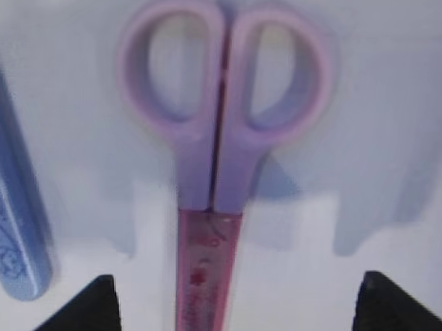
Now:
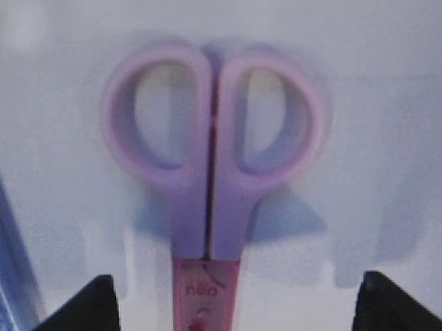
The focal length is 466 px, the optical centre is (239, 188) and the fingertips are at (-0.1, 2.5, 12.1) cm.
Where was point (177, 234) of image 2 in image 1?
[183, 186]
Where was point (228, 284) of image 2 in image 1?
[230, 236]
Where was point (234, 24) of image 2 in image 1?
out of view
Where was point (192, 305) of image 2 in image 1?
[194, 255]
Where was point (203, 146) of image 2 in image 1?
[212, 100]
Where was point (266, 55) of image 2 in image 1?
[279, 10]
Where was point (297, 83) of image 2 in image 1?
[308, 39]
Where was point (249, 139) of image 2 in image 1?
[257, 94]
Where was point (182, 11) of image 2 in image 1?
out of view
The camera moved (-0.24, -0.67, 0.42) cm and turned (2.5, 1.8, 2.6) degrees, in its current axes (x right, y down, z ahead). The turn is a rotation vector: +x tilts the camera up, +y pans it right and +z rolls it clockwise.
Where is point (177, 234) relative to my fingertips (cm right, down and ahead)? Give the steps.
Same point in image 1: (183, 186)
Lens distortion: small
Without the rotation = (183, 186) rotated by (-2.5, -1.8, -2.6) degrees = (168, 209)
Shift in y = 209 - 234 = -25 px
Pixels from centre = 209 - 188 = 21 px
Depth = (focal length × move down - pixels from centre × move ahead) / shift = (466 × (-0.67) - 21 × 0.42) / (-25) = (-312.22 - 8.82) / (-25) = -321.04 / (-25) = 12.8 cm
Right of the camera = (x - centre x) × depth / focal length = (177 - 239) × 12.8 / 466 = -1.7 cm
Down from the camera = (y - centre y) × depth / focal length = (234 - 188) × 12.8 / 466 = 1.3 cm
Offset = (right, down, depth) - fingertips = (-1.7, 1.3, 12.8) - (-0.1, 2.5, 12.1) = (-1.6, -1.2, 0.7) cm
Between the fingers? maybe
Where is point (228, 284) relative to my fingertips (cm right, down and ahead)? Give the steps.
Same point in image 1: (230, 236)
Lens distortion: small
Without the rotation = (230, 236) rotated by (-2.5, -1.8, -2.6) degrees = (218, 257)
Shift in y = 257 - 284 = -27 px
Pixels from centre = 257 - 188 = 69 px
Depth = (focal length × move down - pixels from centre × move ahead) / shift = (466 × (-0.67) - 69 × 0.42) / (-27) = (-312.22 - 28.98) / (-27) = -341.2 / (-27) = 12.6 cm
Right of the camera = (x - centre x) × depth / focal length = (228 - 239) × 12.6 / 466 = -0.3 cm
Down from the camera = (y - centre y) × depth / focal length = (284 - 188) × 12.6 / 466 = 2.6 cm
Offset = (right, down, depth) - fingertips = (-0.3, 2.6, 12.6) - (-0.1, 2.5, 12.1) = (-0.2, 0.1, 0.5) cm
Between the fingers? yes
